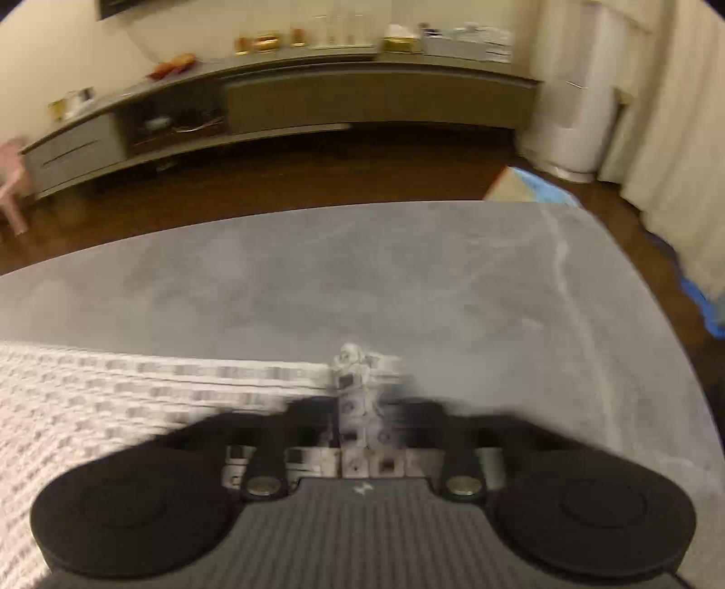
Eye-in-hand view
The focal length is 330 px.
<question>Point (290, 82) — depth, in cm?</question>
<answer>Close to 95.6 centimeters.</answer>
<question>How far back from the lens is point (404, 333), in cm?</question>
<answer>Looks like 17.6 centimeters.</answer>
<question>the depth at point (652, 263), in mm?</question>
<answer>Estimated at 912 millimeters.</answer>
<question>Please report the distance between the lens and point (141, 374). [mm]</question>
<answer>I'd say 154 millimeters.</answer>
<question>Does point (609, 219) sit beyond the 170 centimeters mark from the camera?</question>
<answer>No.</answer>
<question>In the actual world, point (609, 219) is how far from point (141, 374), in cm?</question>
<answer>Around 146.6 centimeters, point to point.</answer>
